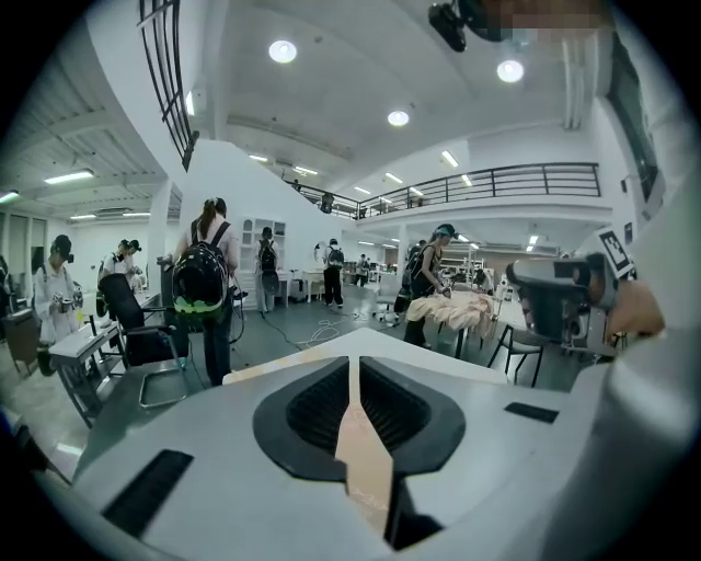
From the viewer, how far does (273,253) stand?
277.1 cm

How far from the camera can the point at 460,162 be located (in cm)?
498.6

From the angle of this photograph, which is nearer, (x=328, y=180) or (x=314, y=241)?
(x=314, y=241)

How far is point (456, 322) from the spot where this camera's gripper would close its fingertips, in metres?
1.419

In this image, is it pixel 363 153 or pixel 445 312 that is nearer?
pixel 445 312

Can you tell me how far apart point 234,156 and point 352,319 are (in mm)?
4241

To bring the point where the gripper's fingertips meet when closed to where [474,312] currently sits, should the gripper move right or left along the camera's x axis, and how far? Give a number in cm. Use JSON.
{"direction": "right", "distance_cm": 99.6}

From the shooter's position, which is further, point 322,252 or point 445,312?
point 322,252

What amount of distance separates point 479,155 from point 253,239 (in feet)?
19.397

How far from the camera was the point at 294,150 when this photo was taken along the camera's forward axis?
585.4 centimetres

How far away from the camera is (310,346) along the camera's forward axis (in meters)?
1.958

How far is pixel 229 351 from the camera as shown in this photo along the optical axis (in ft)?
3.553

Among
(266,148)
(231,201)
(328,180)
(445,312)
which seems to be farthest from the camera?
(328,180)

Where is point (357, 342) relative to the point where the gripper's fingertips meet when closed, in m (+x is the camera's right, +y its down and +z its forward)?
(0.007, 0.246, 0.622)

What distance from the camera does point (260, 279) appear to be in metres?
2.892

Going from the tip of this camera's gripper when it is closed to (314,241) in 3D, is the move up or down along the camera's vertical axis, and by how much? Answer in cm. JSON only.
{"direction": "up", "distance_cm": 99.1}

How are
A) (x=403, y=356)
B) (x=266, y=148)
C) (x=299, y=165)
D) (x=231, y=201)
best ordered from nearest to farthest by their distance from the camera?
(x=403, y=356), (x=231, y=201), (x=266, y=148), (x=299, y=165)

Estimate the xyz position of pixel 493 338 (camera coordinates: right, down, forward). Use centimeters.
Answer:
(250.6, 109.3, 237.2)

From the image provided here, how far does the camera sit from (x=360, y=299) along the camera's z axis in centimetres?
454.2

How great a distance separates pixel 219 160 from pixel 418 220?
518.8 centimetres

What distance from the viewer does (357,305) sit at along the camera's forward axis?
3989 mm

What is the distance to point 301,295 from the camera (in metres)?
3.790

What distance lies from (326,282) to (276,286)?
1235 millimetres

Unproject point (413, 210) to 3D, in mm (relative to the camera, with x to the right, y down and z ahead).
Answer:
(1743, -1974, 4549)

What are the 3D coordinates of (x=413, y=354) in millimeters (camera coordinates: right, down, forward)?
(248, 324, 639)

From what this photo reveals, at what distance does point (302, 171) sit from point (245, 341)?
26.971 feet

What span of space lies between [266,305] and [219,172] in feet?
9.601
